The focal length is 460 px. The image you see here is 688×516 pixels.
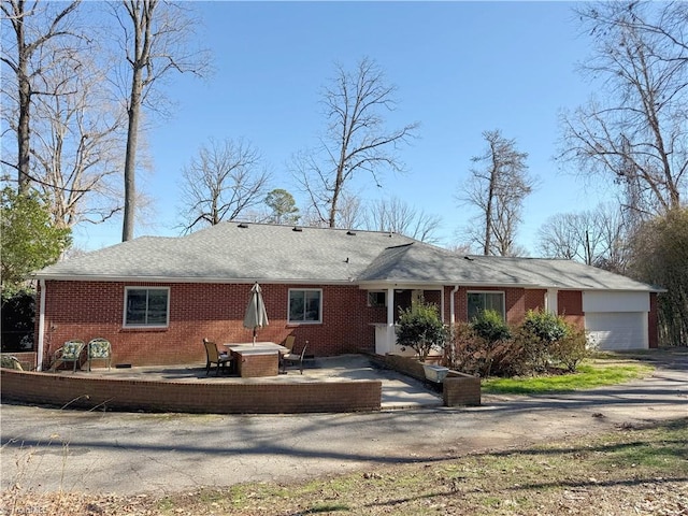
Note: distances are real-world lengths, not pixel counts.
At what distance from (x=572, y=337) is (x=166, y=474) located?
13.3 metres

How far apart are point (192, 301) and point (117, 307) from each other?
87.8 inches

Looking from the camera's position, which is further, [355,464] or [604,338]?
[604,338]

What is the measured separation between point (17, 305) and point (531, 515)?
57.8 feet

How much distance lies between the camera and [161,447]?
7.04 meters

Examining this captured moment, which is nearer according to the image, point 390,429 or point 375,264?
point 390,429

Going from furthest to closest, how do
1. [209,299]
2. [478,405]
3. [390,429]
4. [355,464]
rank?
[209,299] > [478,405] > [390,429] > [355,464]

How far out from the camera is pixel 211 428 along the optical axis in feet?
26.8

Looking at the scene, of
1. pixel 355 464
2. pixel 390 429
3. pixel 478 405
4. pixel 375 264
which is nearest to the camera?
pixel 355 464

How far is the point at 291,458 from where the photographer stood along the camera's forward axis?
264 inches

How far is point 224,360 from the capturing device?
12.8 metres

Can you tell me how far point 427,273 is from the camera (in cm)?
1589

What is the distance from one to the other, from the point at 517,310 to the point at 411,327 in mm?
6073

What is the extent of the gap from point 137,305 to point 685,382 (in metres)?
16.9

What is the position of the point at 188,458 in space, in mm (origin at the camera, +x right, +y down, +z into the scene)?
(-2229, 2877, 6613)

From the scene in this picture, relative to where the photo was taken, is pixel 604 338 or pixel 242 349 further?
pixel 604 338

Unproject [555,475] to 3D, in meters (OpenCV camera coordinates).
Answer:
(2.52, 2.59, 5.49)

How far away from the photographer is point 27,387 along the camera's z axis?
32.8 ft

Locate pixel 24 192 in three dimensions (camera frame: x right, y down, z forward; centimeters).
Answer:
(-1180, -240, 1700)

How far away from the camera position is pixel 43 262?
14820mm

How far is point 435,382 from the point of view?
11.5m

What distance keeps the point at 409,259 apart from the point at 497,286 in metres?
3.42

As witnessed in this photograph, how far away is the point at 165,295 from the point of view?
49.1ft
